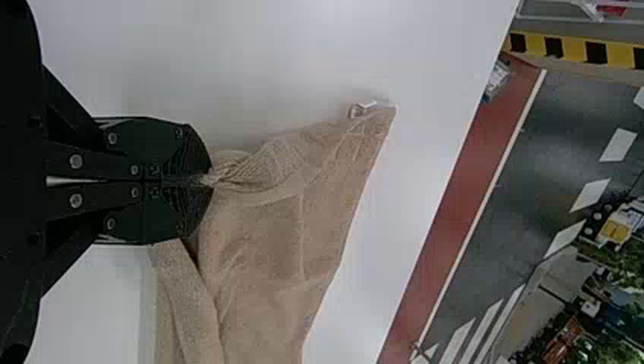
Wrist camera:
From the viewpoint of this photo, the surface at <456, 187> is 247.3 cm away.
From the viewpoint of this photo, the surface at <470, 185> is 261.7 cm away.
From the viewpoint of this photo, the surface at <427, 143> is 45.4 cm away.
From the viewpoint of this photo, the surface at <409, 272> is 59.1 cm away.
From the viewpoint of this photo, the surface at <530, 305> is 656.6 cm away.
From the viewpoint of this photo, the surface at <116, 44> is 20.1 cm away.
